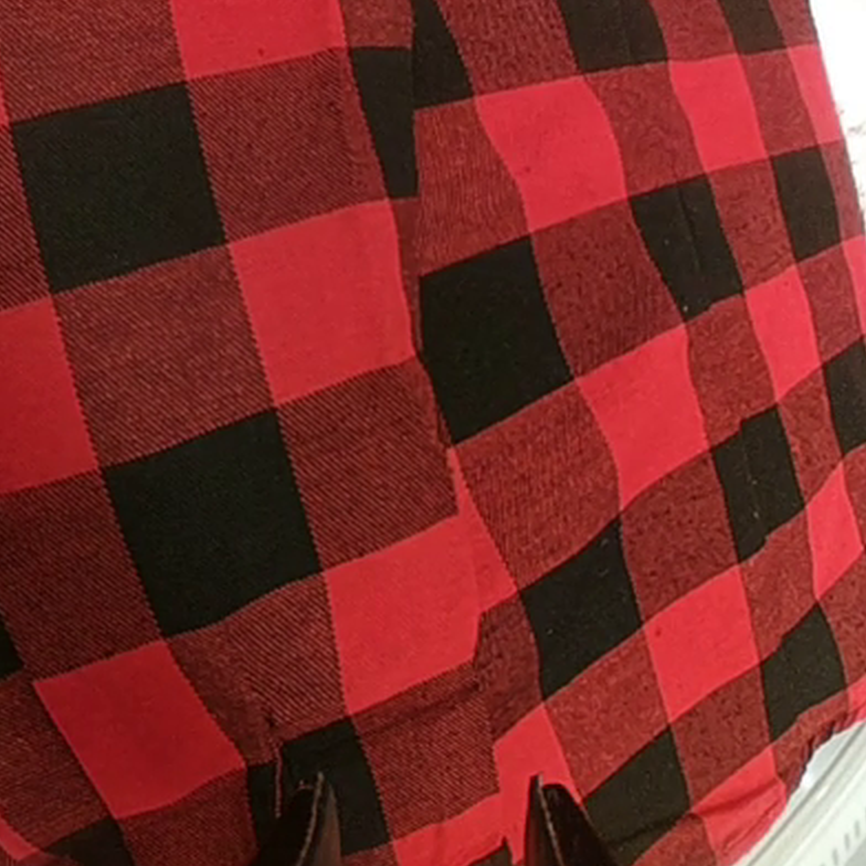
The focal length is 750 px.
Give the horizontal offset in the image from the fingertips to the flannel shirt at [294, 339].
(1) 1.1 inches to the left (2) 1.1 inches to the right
1

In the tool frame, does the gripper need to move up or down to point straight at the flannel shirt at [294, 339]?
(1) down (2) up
2

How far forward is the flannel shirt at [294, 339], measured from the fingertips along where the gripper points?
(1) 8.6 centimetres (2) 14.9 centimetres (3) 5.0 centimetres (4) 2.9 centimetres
1

